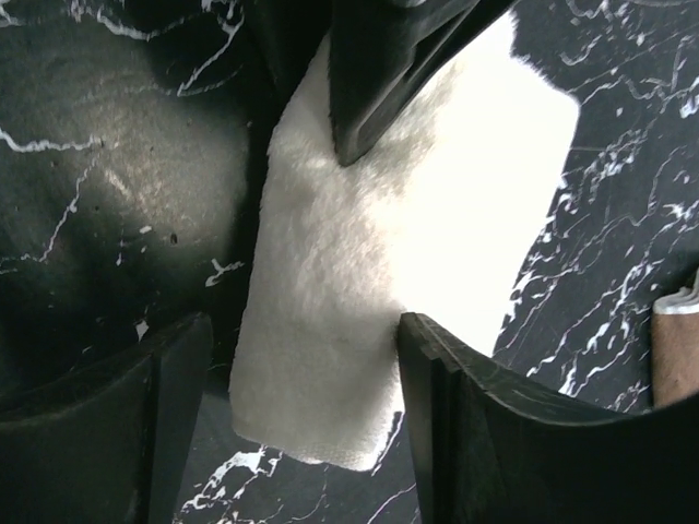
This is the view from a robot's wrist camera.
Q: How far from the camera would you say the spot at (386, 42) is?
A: Approximately 9.3 centimeters.
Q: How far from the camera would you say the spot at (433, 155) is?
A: Approximately 16.6 centimeters.
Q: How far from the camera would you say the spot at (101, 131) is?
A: Approximately 14.3 centimeters.
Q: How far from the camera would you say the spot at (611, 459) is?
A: Approximately 5.0 centimeters.
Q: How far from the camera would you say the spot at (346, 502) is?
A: Approximately 23.0 centimeters.
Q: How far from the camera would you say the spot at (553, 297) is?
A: Approximately 30.5 centimeters.
